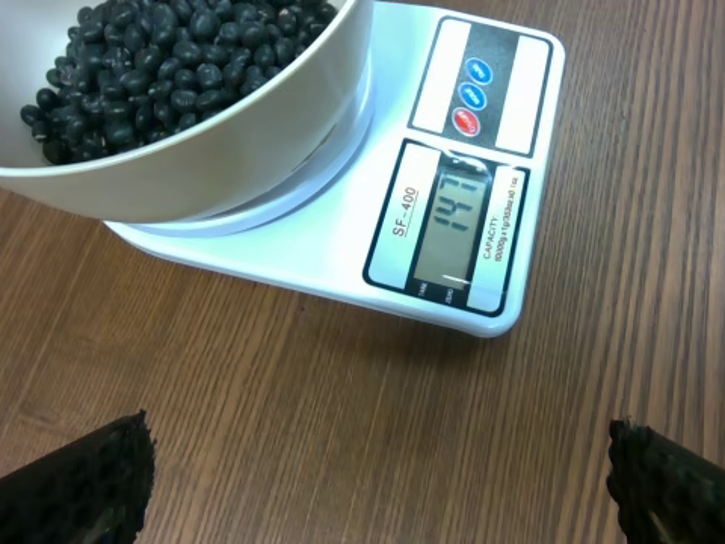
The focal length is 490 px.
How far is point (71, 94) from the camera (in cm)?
19.3
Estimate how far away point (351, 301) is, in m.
0.193
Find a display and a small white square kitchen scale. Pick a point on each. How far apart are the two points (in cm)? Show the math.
Display: at (462, 188), depth ≈ 20.5 cm
Small white square kitchen scale: at (393, 231), depth ≈ 19.8 cm
Difference across the image ≈ 3.5 cm
Depth difference = 20.5 - 19.8 = 0.7 cm
Straight-line distance = √(difference across the image² + depth difference²) = √(3.5² + 0.7²) = 3.6 cm
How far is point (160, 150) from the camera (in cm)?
12.2
